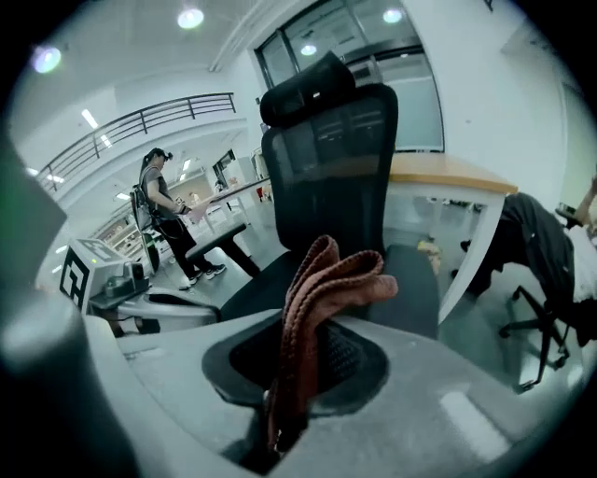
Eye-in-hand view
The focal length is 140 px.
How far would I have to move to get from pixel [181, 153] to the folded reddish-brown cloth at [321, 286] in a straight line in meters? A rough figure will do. 5.2 m
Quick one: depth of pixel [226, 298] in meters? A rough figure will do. 1.2 m
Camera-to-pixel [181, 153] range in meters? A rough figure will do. 3.0 m
